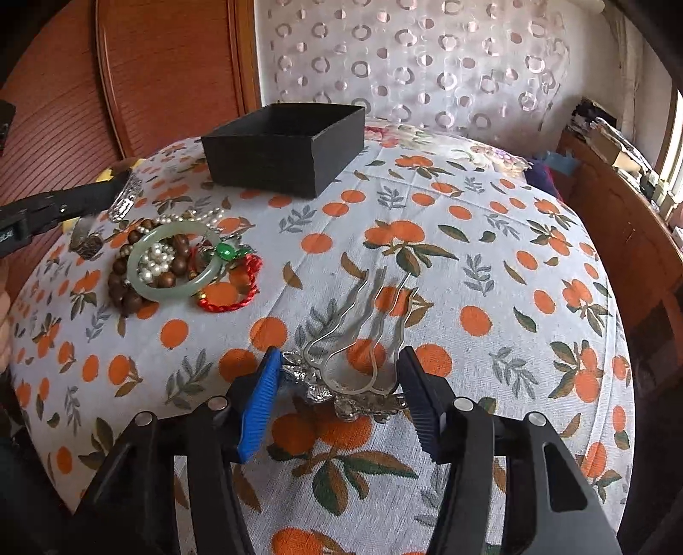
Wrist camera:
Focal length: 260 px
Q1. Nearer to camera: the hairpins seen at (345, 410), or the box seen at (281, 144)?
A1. The hairpins is closer.

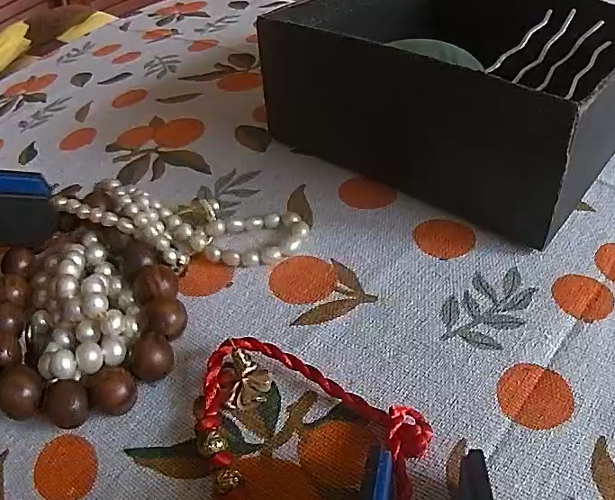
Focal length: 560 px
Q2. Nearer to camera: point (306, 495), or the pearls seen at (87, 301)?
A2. Point (306, 495) is closer.

